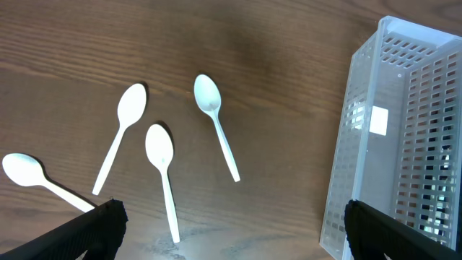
1. If the arm reached for the image centre instead of the white perforated container at column 398, row 159, which way would it be off from the white perforated container at column 398, row 159, right or left?
[A] left
[B] right
[A] left
2. In photo terms, if a rope tied to the white perforated container at column 398, row 159 is pulled rightwards, does the white perforated container at column 398, row 159 move toward the centre or away from the centre?
[A] toward the centre
[B] away from the centre
[B] away from the centre
3. Which side of the gripper, from the camera's view, would an incorrect description put the white plastic spoon at column 23, row 169 on, left or right?
[A] left
[B] right
[B] right
